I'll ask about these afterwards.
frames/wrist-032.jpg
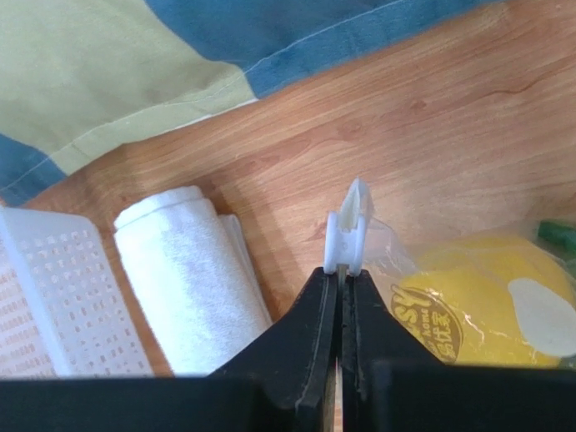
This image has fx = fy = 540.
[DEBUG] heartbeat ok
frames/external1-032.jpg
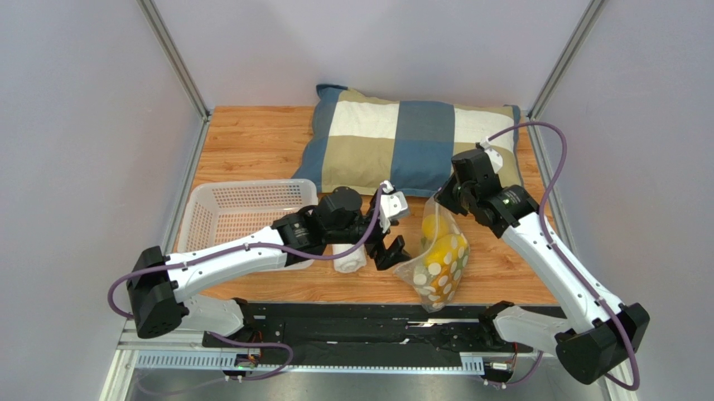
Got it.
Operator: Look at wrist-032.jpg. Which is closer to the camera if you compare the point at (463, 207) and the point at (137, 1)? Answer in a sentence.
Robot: The point at (137, 1) is closer to the camera.
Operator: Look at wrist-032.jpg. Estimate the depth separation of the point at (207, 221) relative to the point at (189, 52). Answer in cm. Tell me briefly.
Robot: Approximately 9.9 cm.
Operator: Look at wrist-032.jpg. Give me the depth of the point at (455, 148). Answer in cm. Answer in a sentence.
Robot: It's about 32.4 cm away.
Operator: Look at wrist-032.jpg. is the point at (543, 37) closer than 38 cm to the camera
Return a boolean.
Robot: true
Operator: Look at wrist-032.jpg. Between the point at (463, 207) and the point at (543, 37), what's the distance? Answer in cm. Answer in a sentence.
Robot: That's roughly 10.7 cm.
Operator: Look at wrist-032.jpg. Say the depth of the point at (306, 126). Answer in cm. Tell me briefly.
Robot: Depth: 37.6 cm.
